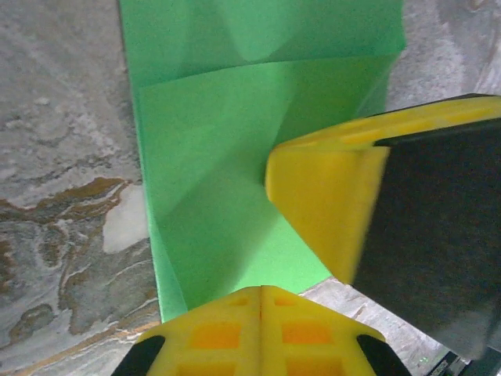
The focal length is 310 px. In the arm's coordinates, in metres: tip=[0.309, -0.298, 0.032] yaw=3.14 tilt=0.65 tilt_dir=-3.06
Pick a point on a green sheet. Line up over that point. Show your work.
Green sheet: at (209, 127)
Spot straight below the gripper: (230, 277)
Error right in the picture ≈ -0.005 m
Error up in the picture ≈ 0.052 m
Picture right, in the arm's axes = (cos(yaw), sin(yaw)) = (cos(3.14), sin(3.14)) = (-1.000, 0.002)
Picture up, in the arm's axes = (-sin(yaw), cos(yaw)) = (-0.002, -1.000)
Move = error right × picture right + error up × picture up = -0.005 × (-1.000, 0.002) + 0.052 × (-0.002, -1.000) = (0.005, -0.052) m
New position = tip + move = (0.309, -0.298) + (0.005, -0.052) = (0.314, -0.350) m
Distance to move = √(0.005² + (-0.052)²) = 0.052 m
Lined up to begin with (within 0.02 m)? 0.052 ≥ 0.02, so no
